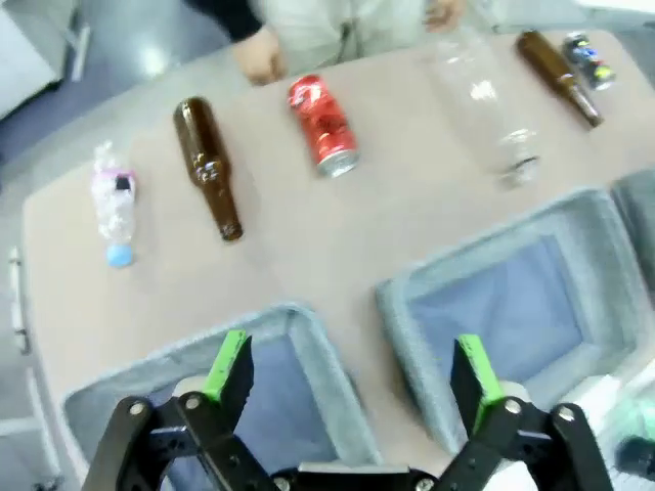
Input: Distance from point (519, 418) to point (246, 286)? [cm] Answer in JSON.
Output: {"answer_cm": 36.5}
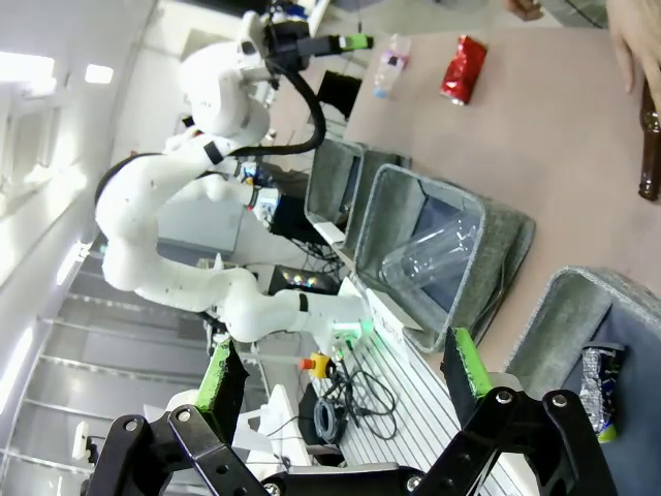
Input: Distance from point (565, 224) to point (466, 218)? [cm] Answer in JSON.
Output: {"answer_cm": 18.1}
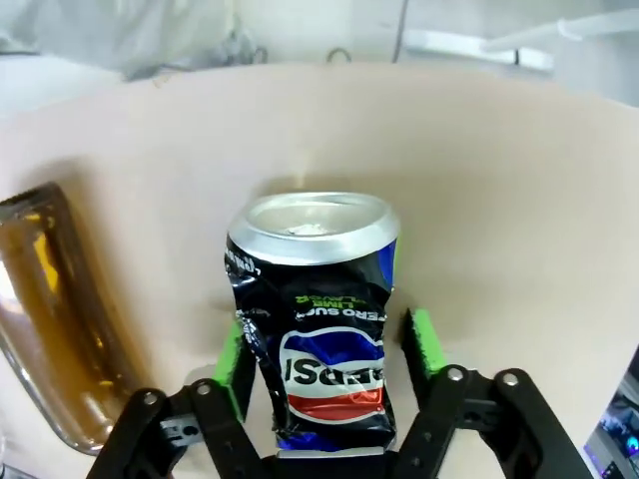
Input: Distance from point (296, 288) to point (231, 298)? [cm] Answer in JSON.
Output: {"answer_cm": 5.6}
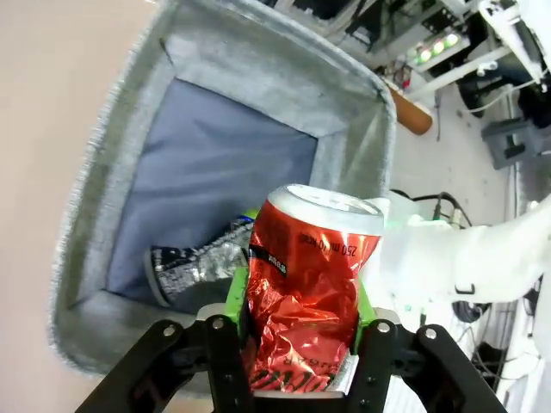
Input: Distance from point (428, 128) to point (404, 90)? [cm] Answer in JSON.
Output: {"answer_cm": 26.1}
